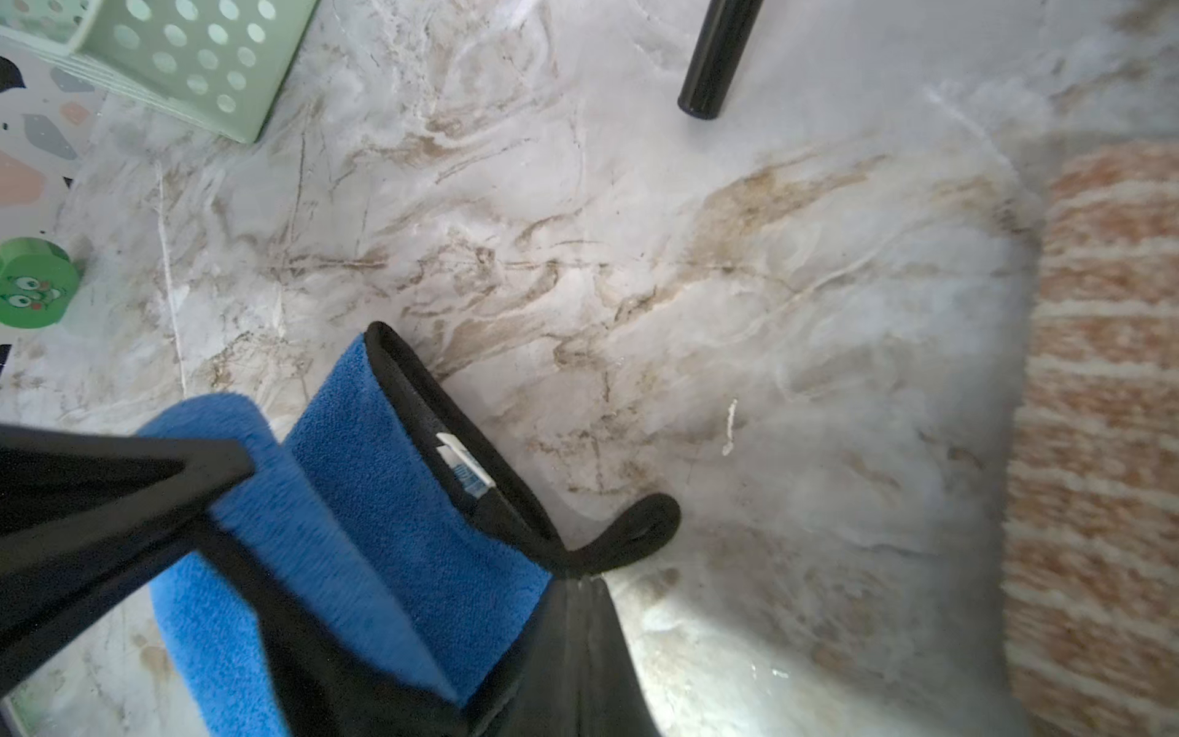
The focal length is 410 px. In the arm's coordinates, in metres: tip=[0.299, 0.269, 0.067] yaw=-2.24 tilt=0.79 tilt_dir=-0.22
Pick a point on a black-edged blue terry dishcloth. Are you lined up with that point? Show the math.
Black-edged blue terry dishcloth: at (272, 510)
Going straight down, the gripper lands at: (637, 563)
Gap right in the picture ≈ -0.079 m
Gap up in the picture ≈ 0.016 m
Picture right, in the arm's axes = (cos(yaw), sin(yaw)) = (cos(-2.24), sin(-2.24)) = (-0.620, -0.784)
Picture up, in the arm's axes = (-sin(yaw), cos(yaw)) = (0.784, -0.620)
Move = gap right × picture right + gap up × picture up = -0.079 × (-0.620, -0.784) + 0.016 × (0.784, -0.620) = (0.062, 0.052) m
Target = tip + move = (0.299, 0.269) + (0.062, 0.052) = (0.361, 0.321) m
Length of the move = √(0.062² + 0.052²) = 0.081 m
Lined up (within 0.02 m)? 0.081 ≥ 0.02, so no
